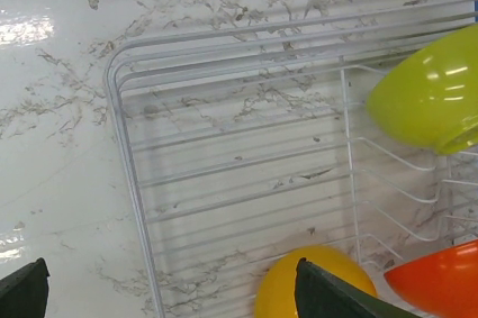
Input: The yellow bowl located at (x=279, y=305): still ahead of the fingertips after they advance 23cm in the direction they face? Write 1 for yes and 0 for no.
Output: 0
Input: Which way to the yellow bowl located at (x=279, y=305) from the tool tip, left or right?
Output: Hmm, right.
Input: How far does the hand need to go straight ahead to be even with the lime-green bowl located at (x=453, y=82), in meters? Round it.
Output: Around 0.18m forward.
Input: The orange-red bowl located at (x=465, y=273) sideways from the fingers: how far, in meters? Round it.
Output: Close to 0.22m to the right.
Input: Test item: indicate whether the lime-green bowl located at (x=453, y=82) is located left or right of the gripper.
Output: My answer: right.
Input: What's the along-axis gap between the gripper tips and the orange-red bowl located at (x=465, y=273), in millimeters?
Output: About 94mm along the axis.
